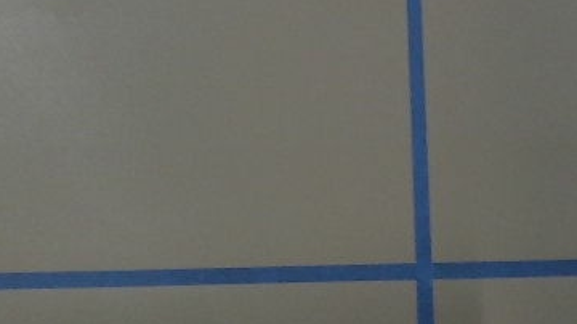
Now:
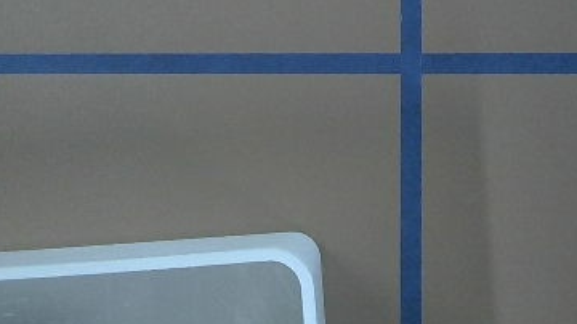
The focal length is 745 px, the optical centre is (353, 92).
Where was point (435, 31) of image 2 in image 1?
[442, 244]
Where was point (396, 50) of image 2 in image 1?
[412, 260]
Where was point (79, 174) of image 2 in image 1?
out of view
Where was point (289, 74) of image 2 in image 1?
[326, 282]
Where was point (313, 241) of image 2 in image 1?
out of view
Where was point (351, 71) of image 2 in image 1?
[376, 278]
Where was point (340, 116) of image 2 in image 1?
[368, 316]
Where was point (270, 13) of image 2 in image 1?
[310, 232]
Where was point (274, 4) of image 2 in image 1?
[314, 224]
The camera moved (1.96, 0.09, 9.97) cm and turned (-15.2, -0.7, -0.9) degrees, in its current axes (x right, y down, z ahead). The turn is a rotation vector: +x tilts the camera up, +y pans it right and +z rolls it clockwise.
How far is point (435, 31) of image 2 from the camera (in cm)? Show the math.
Match in image 1: (442, 244)
Lens distortion: small
Corrected for the turn = (442, 244) rotated by (15.2, 0.7, 0.9) degrees = (449, 46)
Disparity in y = 46 - 31 = 15 px
Pixels from centre = 46 - 92 = -46 px
Depth = (focal length * move down - pixels from centre * move ahead) / disparity = (745 * 0.09 - (-46) * 9.97) / 15 = (67.05 - (-458.62)) / 15 = 525.67 / 15 = 35.0 cm
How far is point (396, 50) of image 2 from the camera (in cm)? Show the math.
Match in image 1: (412, 260)
Lens distortion: small
Corrected for the turn = (412, 260) rotated by (15.2, 0.7, 0.9) degrees = (419, 61)
Disparity in x = 419 - 396 = 23 px
Pixels from centre = 419 - 353 = 66 px
Depth = (focal length * move right - pixels from centre * move ahead) / disparity = (745 * 1.96 - 66 * 9.97) / 23 = (1460.2 - 658.02) / 23 = 802.18 / 23 = 34.9 cm
